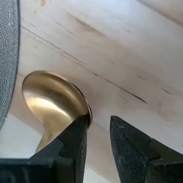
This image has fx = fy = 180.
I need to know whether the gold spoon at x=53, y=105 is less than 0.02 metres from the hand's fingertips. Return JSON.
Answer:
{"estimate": false}
